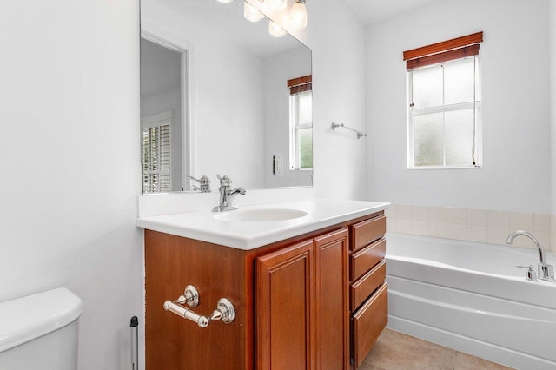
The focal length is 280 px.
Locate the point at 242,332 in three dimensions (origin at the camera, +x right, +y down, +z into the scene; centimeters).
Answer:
(-10, 40, 77)

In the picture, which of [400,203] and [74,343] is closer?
[74,343]

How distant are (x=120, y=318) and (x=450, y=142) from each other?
114 inches

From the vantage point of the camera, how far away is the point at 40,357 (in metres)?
0.68

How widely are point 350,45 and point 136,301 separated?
2.73 meters

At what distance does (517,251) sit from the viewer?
2.23m

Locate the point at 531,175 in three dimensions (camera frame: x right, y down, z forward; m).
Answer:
(2.03, -0.08, 2.27)

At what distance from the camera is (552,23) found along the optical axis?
2102 mm

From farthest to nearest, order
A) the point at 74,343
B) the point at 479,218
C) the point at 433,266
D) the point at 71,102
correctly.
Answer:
the point at 479,218
the point at 433,266
the point at 71,102
the point at 74,343

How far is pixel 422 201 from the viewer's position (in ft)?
9.07

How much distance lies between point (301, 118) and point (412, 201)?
1.57 meters

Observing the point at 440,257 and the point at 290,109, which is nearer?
the point at 290,109

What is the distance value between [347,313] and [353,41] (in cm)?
253

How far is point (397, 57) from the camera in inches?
113

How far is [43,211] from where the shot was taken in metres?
0.84

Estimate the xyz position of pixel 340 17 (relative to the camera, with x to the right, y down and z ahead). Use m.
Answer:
(0.57, -1.50, 2.54)

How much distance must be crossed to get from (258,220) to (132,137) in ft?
2.27

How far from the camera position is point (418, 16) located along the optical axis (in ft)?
8.96

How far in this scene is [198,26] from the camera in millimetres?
1325

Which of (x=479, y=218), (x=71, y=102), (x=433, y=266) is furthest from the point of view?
(x=479, y=218)

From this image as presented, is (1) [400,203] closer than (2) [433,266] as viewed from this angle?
No

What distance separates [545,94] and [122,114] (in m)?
2.92

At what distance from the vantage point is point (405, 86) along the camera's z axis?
2842mm
